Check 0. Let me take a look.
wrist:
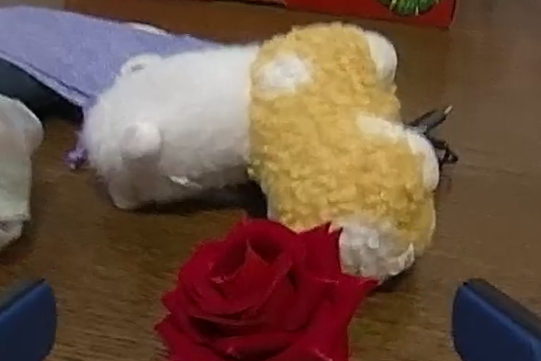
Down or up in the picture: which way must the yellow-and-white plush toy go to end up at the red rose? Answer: down
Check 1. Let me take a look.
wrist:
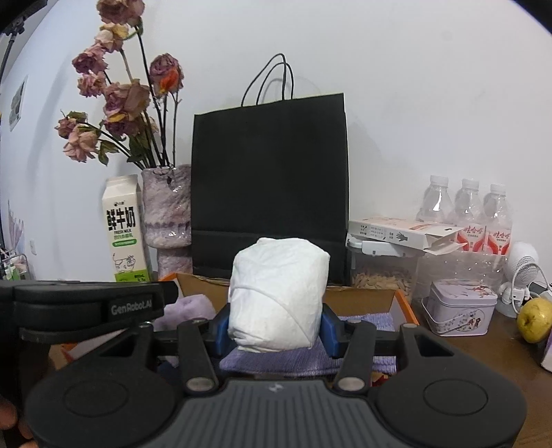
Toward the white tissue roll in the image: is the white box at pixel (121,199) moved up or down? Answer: down
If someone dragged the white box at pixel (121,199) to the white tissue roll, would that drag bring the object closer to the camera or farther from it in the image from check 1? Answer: closer
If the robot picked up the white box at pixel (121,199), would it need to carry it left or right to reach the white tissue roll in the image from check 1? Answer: right
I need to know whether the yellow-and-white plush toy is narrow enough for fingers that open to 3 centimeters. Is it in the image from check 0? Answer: no
